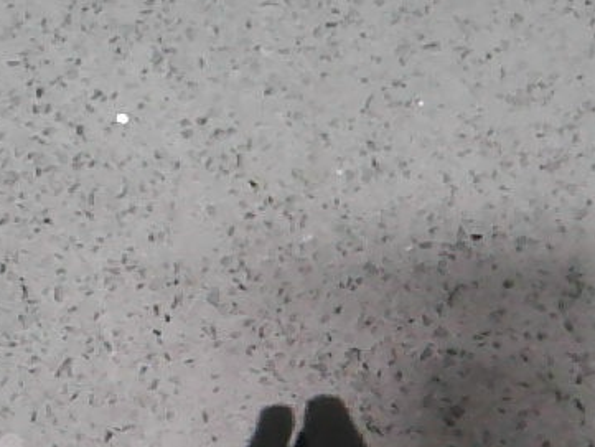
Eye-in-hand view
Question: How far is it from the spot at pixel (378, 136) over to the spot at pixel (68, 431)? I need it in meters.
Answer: 0.110

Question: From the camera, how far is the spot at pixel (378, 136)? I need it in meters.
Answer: 0.221

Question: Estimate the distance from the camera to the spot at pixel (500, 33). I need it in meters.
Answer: 0.230

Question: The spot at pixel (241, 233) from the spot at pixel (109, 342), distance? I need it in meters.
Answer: 0.043

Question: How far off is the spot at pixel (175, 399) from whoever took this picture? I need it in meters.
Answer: 0.200

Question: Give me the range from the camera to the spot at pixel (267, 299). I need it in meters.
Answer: 0.208

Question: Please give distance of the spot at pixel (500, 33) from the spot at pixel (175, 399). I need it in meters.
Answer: 0.134

